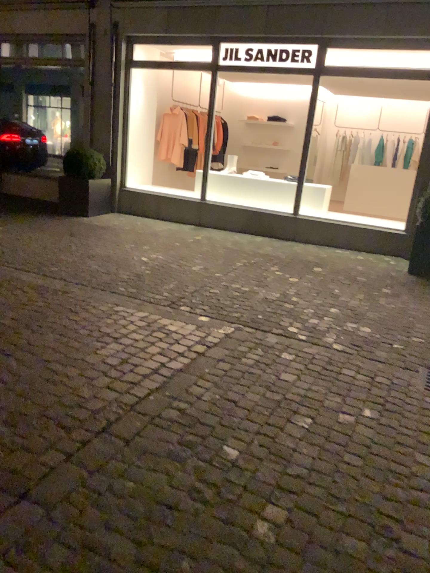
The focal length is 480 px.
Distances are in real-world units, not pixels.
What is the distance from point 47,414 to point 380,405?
5.95 feet

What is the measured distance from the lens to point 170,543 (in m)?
1.67

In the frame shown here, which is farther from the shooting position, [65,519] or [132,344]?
[132,344]

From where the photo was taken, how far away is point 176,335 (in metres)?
3.43

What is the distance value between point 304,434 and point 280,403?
1.01 ft

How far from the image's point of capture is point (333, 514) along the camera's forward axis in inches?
72.7

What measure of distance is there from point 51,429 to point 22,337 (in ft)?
3.64

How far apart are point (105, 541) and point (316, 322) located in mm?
2656

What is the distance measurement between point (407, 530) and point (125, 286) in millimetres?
3184

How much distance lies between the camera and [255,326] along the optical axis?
12.3 ft

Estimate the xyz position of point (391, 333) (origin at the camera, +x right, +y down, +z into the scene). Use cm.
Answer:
(143, 43, 385)

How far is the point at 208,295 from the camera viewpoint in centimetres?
439

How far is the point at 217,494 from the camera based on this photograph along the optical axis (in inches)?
75.4

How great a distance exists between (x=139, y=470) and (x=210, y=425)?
18.9 inches

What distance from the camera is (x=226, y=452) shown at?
218 centimetres

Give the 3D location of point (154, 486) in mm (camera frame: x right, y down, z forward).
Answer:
(-241, 830, 1933)

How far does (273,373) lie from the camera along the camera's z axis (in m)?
3.00

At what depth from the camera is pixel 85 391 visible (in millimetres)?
2584

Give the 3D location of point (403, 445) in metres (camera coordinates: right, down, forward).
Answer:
(0.93, 0.81, 2.35)
